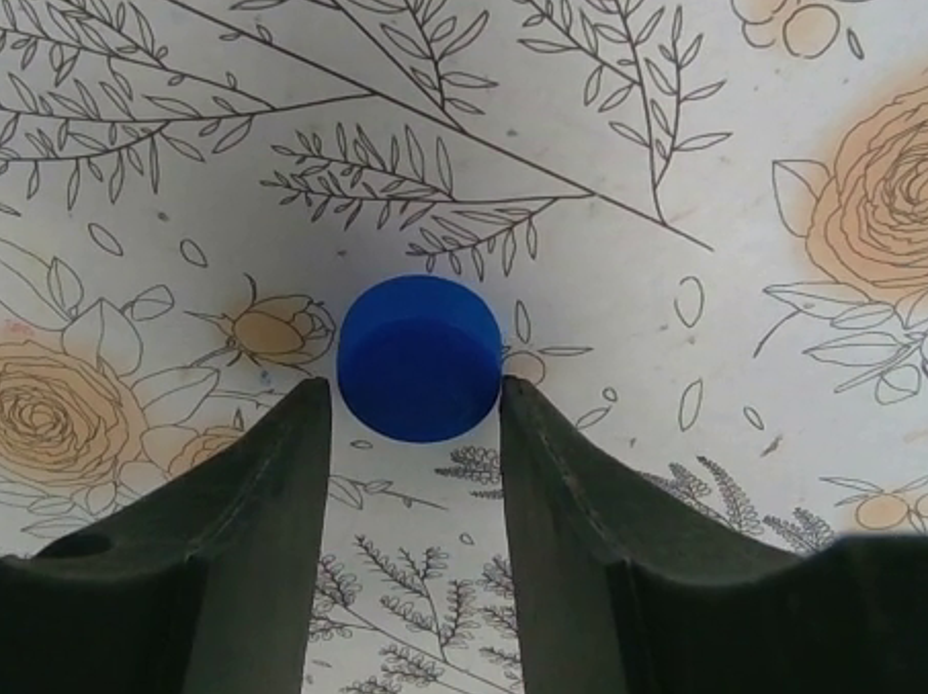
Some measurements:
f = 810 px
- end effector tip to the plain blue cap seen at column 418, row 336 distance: 2 cm
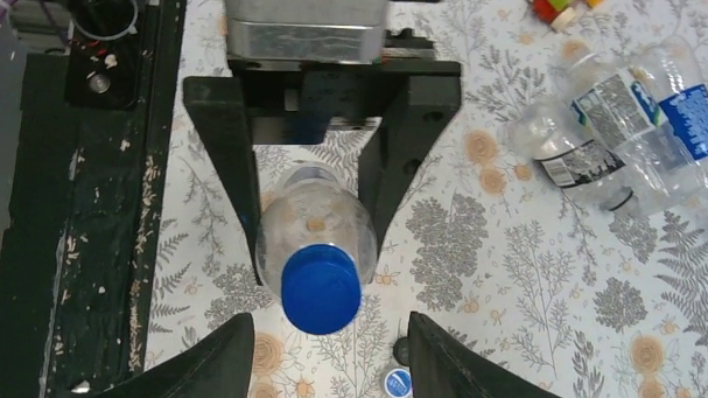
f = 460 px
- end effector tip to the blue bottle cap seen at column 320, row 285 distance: 2 cm
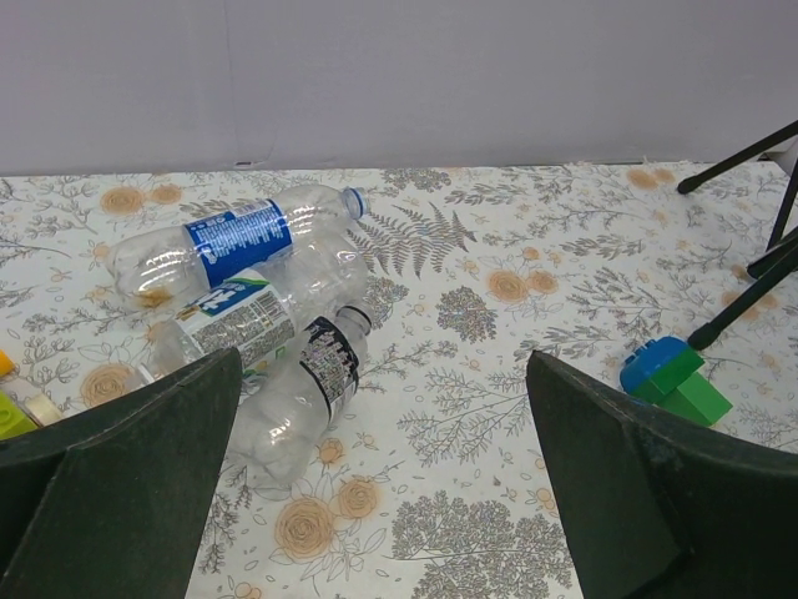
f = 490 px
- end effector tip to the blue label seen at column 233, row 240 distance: 29 cm
